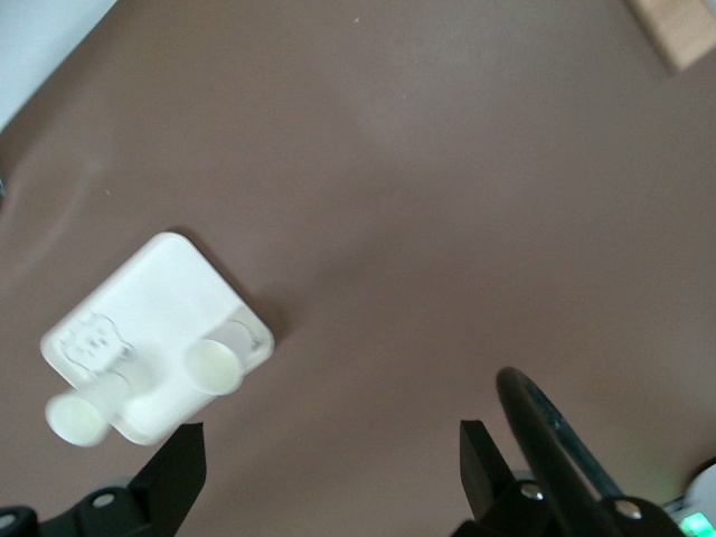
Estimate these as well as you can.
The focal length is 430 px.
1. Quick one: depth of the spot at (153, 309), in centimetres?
Roughly 61.0 cm.
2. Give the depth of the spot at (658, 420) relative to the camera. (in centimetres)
Depth: 58.9 cm.
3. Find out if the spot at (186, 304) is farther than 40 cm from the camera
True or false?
true
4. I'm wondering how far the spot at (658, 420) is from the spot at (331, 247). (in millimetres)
~506 mm
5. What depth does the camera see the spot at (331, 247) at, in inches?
About 22.1 in.
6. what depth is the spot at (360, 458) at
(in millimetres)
The depth is 653 mm.
